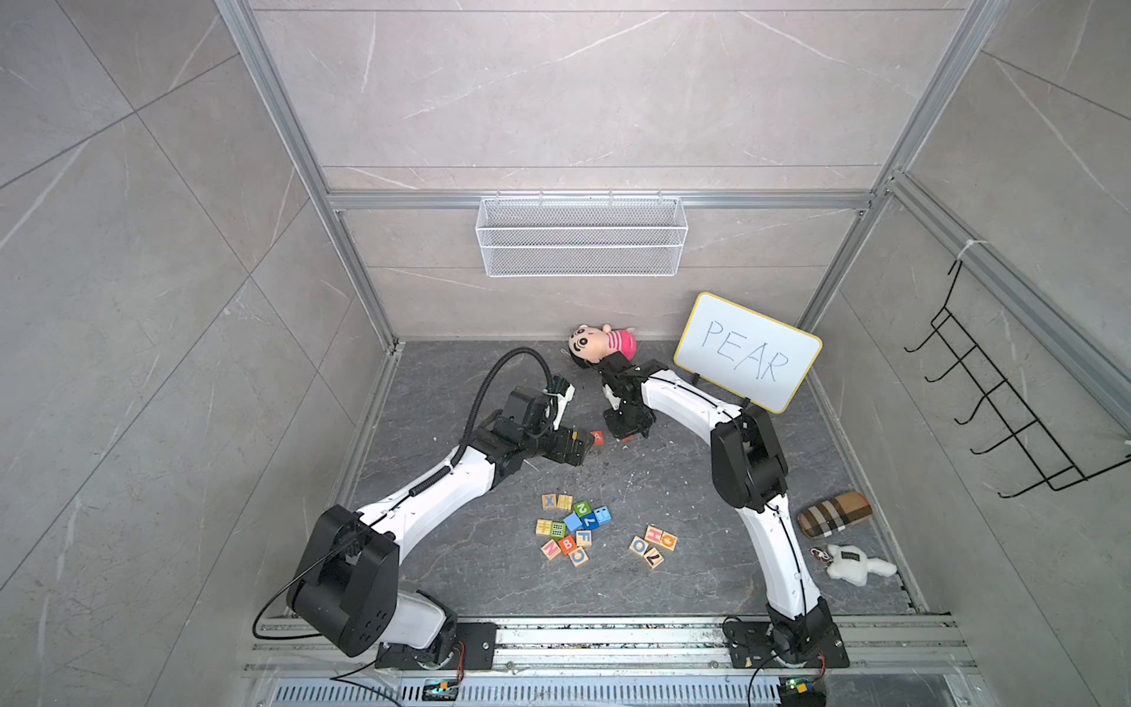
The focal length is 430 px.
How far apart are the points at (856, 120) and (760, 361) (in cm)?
51.2
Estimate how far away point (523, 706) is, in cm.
70.4
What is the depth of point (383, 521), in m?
0.46
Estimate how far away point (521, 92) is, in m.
0.79
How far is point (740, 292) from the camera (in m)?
1.15
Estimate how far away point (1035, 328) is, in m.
0.61
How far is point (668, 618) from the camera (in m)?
0.79
